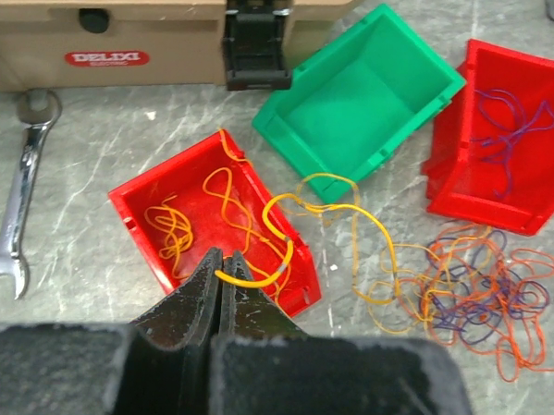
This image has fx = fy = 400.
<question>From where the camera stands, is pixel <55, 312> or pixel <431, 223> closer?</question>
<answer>pixel <55, 312></answer>
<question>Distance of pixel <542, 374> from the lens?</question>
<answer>roughly 44.1 cm</answer>
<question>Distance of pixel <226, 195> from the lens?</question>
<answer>roughly 40.7 cm</answer>
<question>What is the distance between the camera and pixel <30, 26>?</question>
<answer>roughly 30.5 cm</answer>
